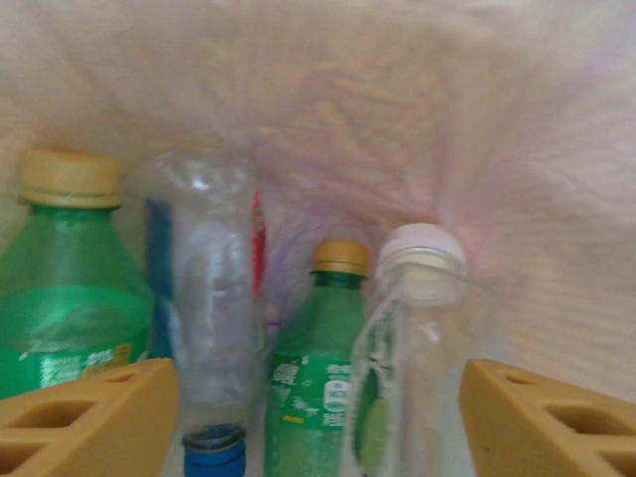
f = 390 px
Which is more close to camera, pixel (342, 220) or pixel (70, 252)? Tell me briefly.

Closer: pixel (70, 252)

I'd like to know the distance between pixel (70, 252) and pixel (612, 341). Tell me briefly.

I get 18.3 cm.

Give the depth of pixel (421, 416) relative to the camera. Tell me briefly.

Roughly 13.6 cm.

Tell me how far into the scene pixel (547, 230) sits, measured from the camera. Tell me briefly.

The camera is 12.6 cm from pixel (547, 230).

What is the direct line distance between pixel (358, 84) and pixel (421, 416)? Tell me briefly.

11.1 cm

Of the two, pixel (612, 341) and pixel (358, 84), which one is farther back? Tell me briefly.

That would be pixel (612, 341).

